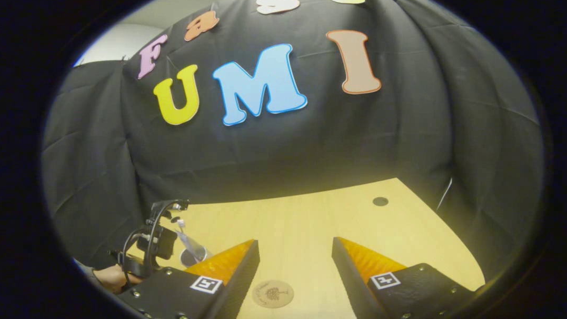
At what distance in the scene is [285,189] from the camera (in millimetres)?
711

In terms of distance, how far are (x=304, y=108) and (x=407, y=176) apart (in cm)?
48.6

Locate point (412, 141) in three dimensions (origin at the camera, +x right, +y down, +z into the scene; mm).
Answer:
(458, -93, 496)

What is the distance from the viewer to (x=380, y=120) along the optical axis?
517mm

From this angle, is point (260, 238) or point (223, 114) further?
point (223, 114)

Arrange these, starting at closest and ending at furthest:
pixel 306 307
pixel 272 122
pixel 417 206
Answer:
pixel 306 307 < pixel 417 206 < pixel 272 122

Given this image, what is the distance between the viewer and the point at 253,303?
0.244 m

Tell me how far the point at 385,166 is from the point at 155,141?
1.187 metres

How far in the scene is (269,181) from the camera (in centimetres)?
71.8

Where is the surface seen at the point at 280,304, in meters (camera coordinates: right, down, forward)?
(-0.010, 0.334, 0.234)

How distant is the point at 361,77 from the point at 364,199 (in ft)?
1.539

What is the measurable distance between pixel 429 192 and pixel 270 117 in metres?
0.729

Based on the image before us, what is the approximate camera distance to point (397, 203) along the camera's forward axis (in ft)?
1.488

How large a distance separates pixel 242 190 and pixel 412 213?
0.699 m

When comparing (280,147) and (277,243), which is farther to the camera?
(280,147)

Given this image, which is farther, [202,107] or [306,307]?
[202,107]

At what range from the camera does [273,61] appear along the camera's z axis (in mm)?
524

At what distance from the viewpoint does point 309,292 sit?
0.835 ft

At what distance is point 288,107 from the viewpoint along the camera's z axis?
57.7 cm

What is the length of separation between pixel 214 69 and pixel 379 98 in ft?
2.169

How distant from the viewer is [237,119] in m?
0.679

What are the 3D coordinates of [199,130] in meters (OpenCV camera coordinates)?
(-0.396, -0.167, 0.752)

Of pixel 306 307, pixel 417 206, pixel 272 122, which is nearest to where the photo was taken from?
pixel 306 307
